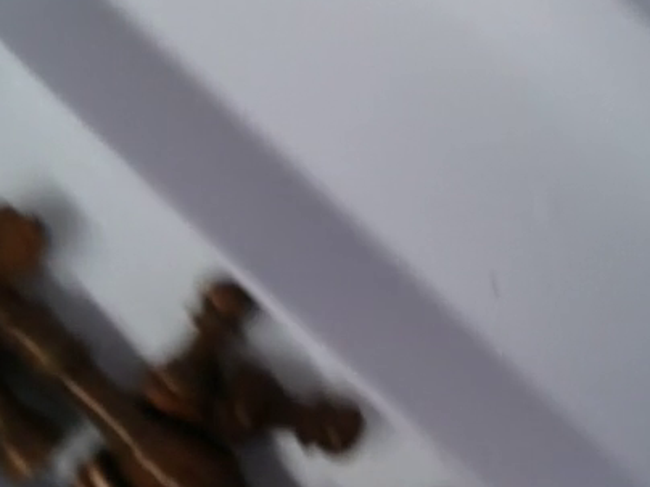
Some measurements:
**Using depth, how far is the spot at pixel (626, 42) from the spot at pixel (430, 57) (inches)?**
about 1.7 in

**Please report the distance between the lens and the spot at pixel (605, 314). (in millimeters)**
about 162 mm

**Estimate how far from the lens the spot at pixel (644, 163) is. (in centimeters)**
about 16.5 cm

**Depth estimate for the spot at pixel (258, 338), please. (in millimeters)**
about 157 mm

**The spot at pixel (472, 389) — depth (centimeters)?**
about 15.8 cm

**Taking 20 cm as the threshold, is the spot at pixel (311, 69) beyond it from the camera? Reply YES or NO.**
NO

